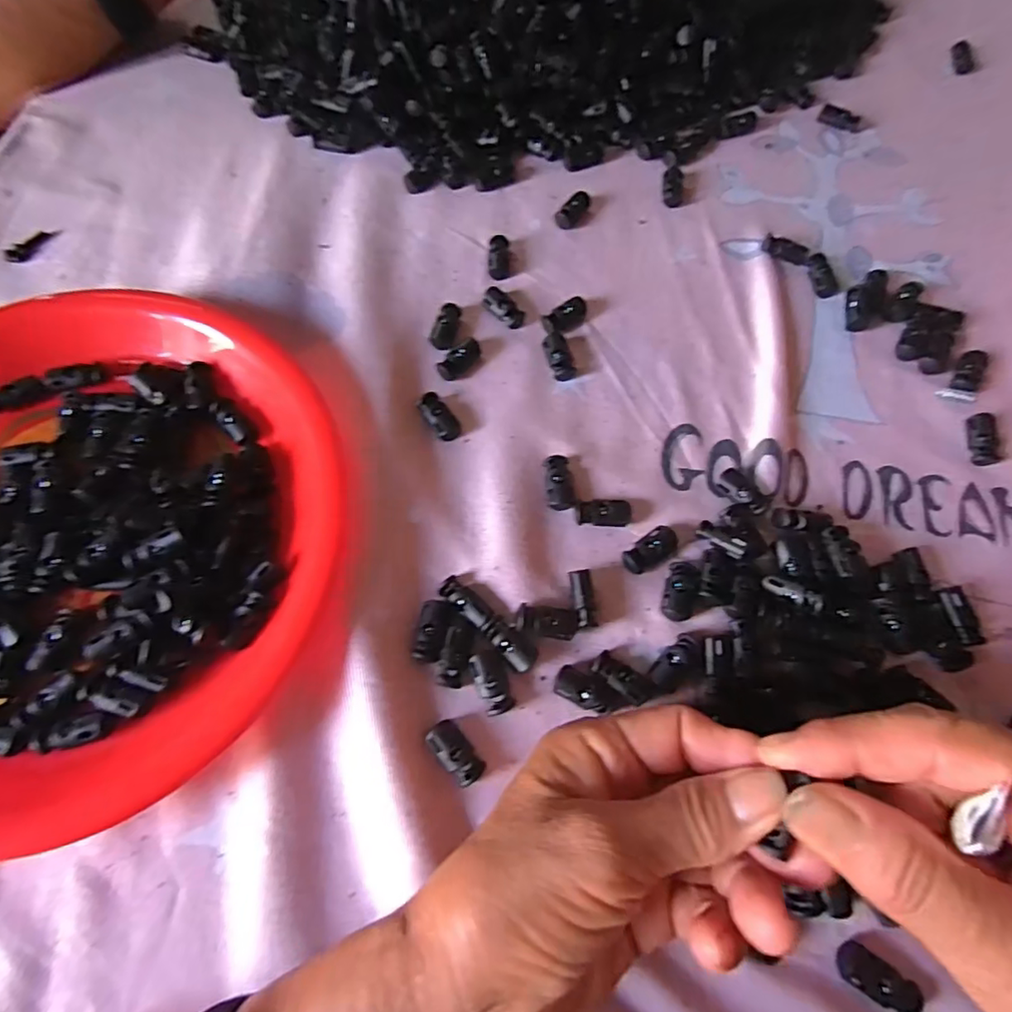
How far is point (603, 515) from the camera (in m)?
0.279
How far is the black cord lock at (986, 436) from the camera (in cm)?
30.4
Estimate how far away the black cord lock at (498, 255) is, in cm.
34.5
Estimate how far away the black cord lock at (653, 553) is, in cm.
27.6
